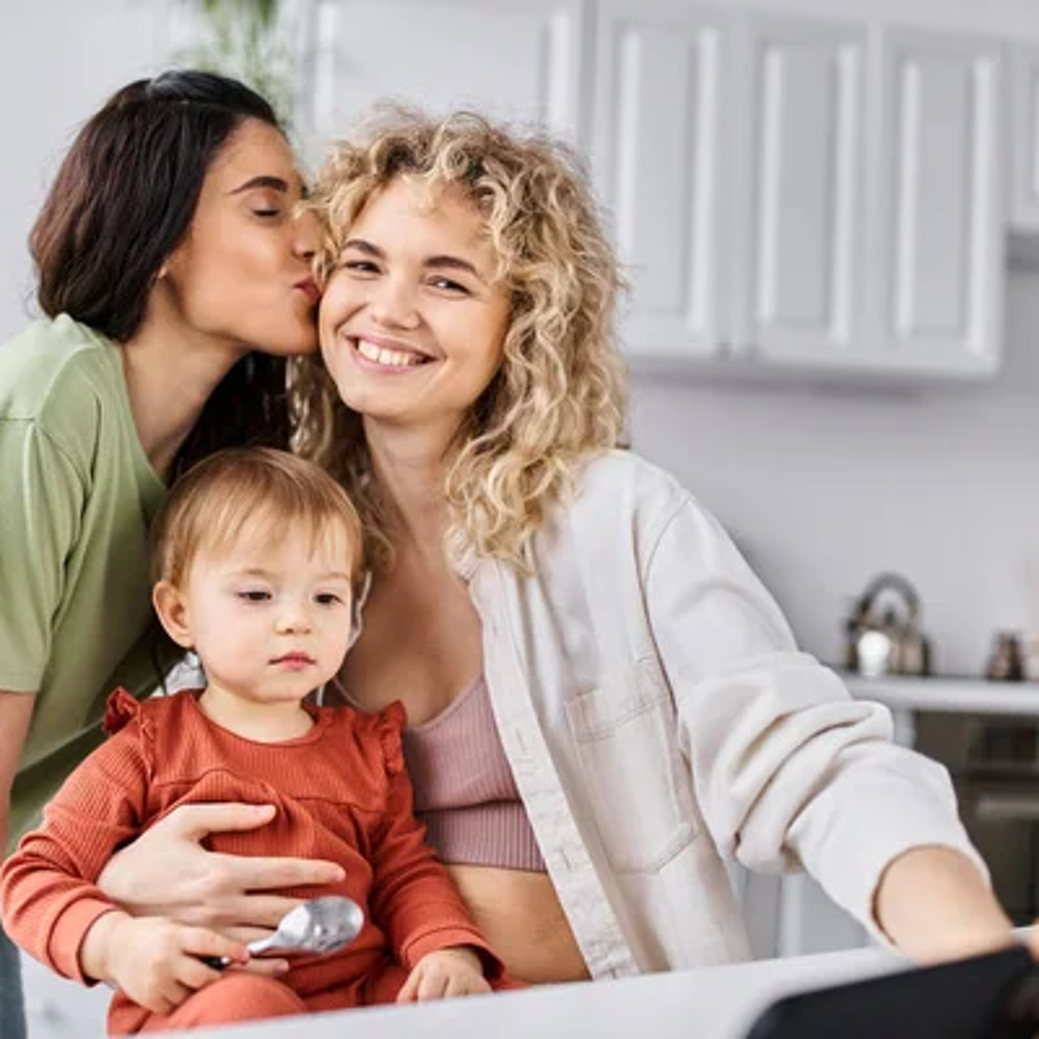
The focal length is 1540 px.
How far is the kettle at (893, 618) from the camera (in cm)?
387.3
